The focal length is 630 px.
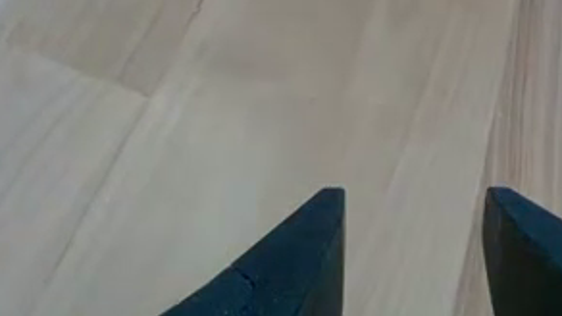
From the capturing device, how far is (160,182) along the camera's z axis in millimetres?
164

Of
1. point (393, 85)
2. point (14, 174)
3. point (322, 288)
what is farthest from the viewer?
point (393, 85)

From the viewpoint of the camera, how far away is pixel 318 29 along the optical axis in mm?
189

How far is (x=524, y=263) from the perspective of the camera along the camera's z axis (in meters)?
0.083

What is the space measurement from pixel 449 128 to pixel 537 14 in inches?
2.41

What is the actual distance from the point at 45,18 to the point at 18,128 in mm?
33

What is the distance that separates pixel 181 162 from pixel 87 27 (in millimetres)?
48

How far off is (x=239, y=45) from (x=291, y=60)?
0.016 metres

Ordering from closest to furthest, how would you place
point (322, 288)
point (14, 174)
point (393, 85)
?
point (322, 288) → point (14, 174) → point (393, 85)

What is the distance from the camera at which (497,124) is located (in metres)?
0.187

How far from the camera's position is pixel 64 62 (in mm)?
172

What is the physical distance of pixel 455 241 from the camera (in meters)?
0.170

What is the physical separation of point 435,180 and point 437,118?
0.020 meters

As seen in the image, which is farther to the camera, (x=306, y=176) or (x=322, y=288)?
(x=306, y=176)

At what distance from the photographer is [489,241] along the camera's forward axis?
10.0cm

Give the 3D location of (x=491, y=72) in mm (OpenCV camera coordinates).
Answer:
(68, -28, 193)

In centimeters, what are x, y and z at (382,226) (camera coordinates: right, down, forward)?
(2.8, 1.8, 16.8)

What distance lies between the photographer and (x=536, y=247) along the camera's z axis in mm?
79

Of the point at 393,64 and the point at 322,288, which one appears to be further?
the point at 393,64

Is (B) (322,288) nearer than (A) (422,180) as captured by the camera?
Yes

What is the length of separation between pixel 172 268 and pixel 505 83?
11.6cm

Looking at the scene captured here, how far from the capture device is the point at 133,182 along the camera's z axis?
0.535 feet

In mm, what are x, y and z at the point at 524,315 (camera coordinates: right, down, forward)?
(34, 22, 84)
